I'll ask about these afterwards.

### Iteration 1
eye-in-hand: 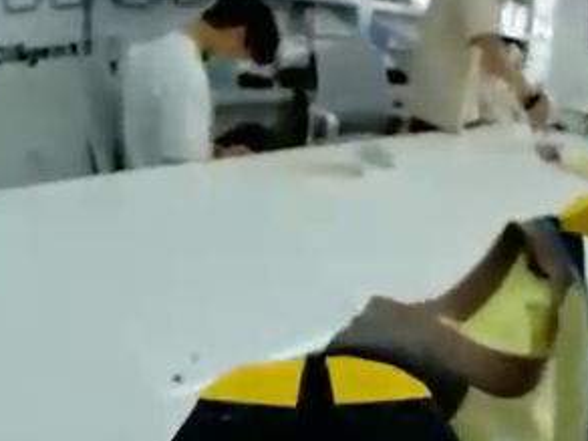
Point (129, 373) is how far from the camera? 41.2 centimeters
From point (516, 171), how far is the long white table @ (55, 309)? 116.3 centimeters
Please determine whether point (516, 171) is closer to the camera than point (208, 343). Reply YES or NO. NO

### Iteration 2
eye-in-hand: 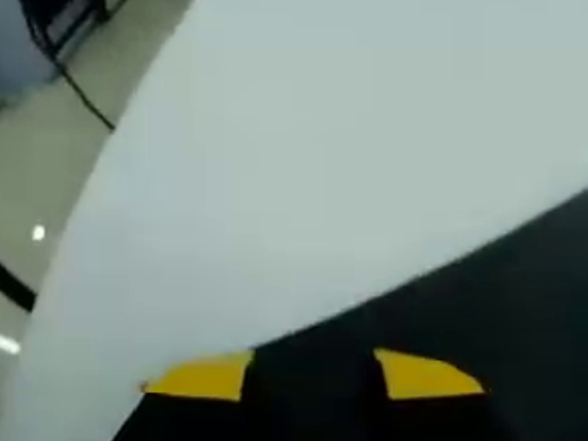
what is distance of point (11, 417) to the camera 12.1 centimeters
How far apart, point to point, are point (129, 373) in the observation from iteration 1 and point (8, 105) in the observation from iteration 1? 221.9 centimeters
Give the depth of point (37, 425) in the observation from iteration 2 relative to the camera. 12.0 centimeters

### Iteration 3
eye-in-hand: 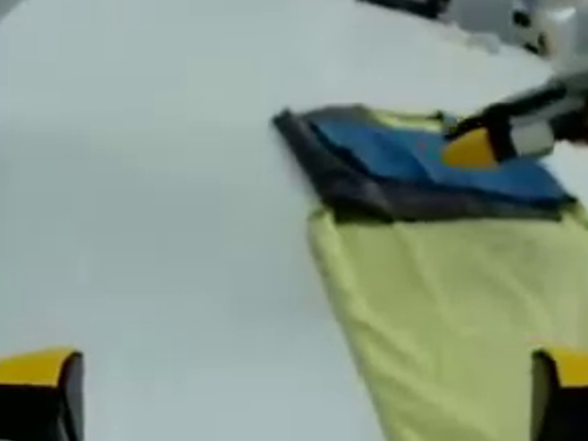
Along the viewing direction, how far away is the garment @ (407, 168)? 41.5 centimeters
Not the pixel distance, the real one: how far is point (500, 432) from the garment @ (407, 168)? 27.0 centimeters
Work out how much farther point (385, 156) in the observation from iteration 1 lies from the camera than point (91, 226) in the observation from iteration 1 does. 37.6 centimeters
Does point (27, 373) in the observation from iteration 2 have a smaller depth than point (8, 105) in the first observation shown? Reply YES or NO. YES
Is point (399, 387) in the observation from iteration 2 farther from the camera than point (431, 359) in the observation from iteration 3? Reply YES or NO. NO
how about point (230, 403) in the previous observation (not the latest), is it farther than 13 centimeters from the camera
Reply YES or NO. NO
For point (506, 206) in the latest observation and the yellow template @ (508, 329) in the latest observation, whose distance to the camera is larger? point (506, 206) in the latest observation
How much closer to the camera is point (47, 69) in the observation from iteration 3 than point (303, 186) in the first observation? 50.6 centimeters
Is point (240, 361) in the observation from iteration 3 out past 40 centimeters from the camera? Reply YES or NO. NO
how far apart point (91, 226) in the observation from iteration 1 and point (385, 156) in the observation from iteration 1 72.1 centimeters
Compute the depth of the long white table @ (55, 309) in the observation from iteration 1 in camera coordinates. 48.5 centimeters
